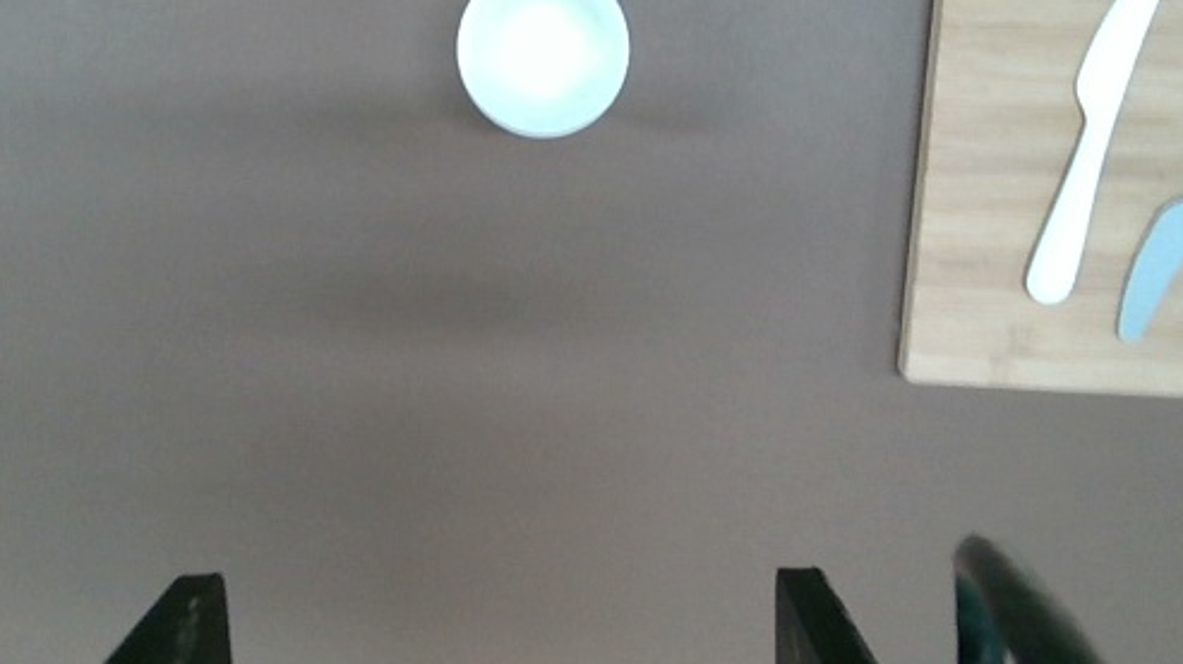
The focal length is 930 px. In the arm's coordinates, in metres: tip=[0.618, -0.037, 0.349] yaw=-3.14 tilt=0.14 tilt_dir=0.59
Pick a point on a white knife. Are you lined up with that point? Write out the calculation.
White knife: at (1097, 130)
Spot straight below the gripper: (608, 233)
Offset right in the picture: about 0.242 m
Offset up in the picture: about 0.056 m
Picture right, in the arm's axes = (cos(yaw), sin(yaw)) = (cos(-3.14), sin(-3.14)) = (-1.000, -0.002)
Picture up, in the arm's axes = (-sin(yaw), cos(yaw)) = (0.002, -1.000)
Move = offset right * picture right + offset up * picture up = 0.242 * (-1.000, -0.002) + 0.056 * (0.002, -1.000) = (-0.242, -0.056) m
Goal = tip + move = (0.618, -0.037) + (-0.242, -0.056) = (0.376, -0.093) m
Length of the move = sqrt((-0.242)^2 + (-0.056)^2) = 0.248 m
Lined up (within 0.02 m)? 0.248 >= 0.02, so no
